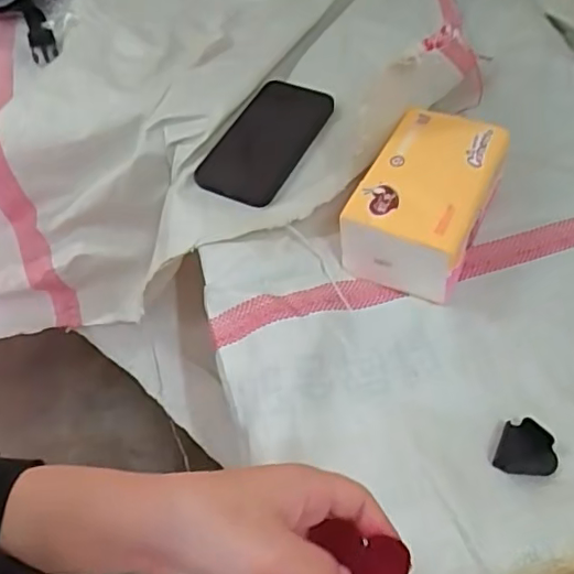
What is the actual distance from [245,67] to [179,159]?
0.13m

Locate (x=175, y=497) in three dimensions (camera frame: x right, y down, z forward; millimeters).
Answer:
(-48, 90, 265)

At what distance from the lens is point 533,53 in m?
0.64

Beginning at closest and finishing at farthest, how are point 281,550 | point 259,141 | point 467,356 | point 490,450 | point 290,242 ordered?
point 281,550 → point 490,450 → point 467,356 → point 290,242 → point 259,141

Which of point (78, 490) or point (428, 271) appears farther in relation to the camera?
point (428, 271)

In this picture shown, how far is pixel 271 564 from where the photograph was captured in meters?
0.26

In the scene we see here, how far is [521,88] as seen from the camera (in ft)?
2.07

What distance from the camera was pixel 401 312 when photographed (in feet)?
1.62

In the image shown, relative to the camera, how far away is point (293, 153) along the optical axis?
613 mm

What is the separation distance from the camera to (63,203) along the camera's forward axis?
2.305ft

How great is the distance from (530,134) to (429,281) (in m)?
0.23

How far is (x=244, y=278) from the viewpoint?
1.677 feet

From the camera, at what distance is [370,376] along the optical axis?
0.47m

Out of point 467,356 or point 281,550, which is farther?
point 467,356

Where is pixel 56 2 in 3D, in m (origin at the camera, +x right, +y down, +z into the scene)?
(-0.278, -0.344, 0.751)

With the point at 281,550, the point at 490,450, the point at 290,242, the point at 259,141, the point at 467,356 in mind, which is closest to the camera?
the point at 281,550

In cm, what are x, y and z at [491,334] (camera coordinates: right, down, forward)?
(15.5, 3.6, 47.2)

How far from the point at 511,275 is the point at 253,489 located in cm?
32.2

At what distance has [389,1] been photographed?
2.425ft

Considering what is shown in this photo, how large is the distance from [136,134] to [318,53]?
0.22 m

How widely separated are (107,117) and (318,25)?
25.7cm

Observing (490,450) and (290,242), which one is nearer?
(490,450)

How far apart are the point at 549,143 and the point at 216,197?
32.3 centimetres
